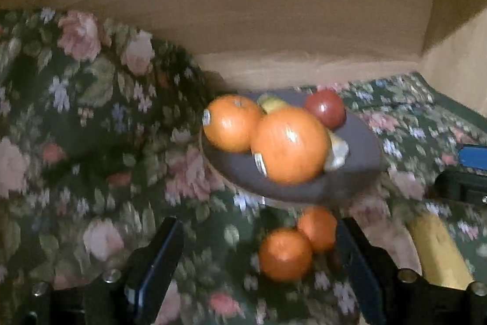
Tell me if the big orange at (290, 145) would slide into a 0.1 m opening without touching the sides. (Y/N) Y
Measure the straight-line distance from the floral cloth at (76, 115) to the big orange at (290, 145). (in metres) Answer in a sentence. The straight-line distance between the floral cloth at (76, 115) and the big orange at (290, 145) is 0.186 m.
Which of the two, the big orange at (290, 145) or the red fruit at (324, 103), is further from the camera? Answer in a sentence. Checking the big orange at (290, 145) against the red fruit at (324, 103), the farther from the camera turns out to be the red fruit.
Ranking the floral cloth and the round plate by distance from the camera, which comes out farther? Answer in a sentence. Given the floral cloth and the round plate, the farther one from the lens is the round plate.
